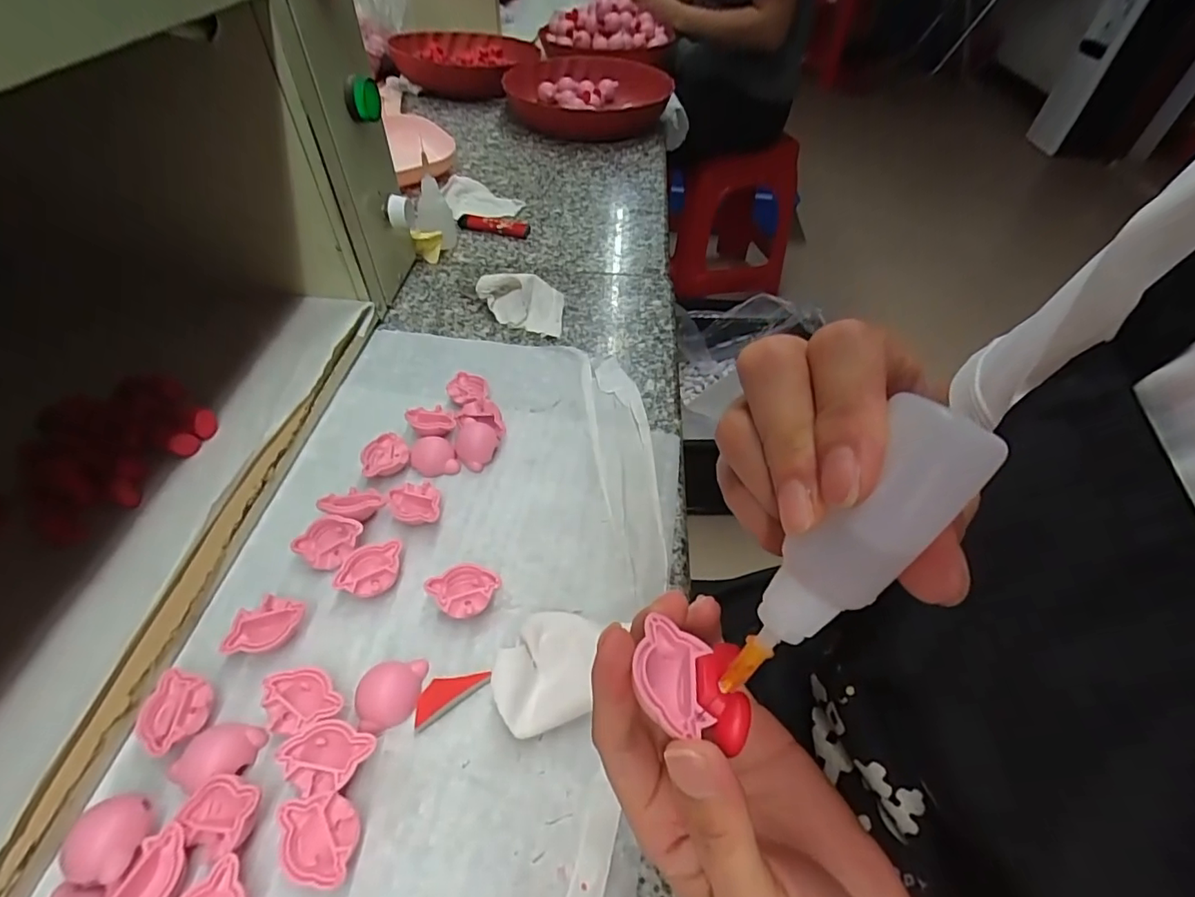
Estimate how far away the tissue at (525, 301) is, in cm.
44.7
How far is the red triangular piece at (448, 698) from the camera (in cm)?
25.3
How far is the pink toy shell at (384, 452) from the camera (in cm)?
34.0
